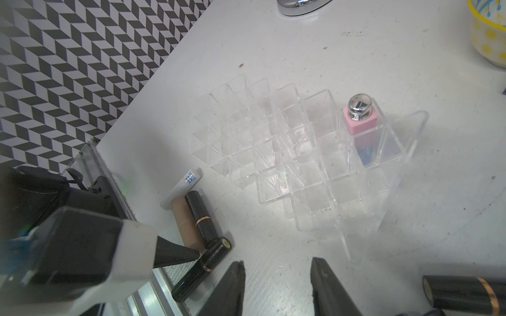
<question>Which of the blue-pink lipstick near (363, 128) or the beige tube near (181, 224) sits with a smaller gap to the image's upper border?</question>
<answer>the blue-pink lipstick</answer>
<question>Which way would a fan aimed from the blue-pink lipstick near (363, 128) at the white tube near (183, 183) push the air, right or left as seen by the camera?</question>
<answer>left</answer>
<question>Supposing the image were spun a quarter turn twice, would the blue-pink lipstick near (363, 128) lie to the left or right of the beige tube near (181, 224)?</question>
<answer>left</answer>
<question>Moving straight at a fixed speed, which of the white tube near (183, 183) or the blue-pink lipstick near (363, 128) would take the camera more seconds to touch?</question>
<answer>the white tube</answer>
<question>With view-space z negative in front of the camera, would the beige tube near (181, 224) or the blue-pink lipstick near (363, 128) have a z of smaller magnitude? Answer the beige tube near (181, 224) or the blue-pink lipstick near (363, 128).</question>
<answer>the blue-pink lipstick</answer>
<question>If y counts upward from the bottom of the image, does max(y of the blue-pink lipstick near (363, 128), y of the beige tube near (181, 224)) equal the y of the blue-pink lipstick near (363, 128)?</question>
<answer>yes</answer>
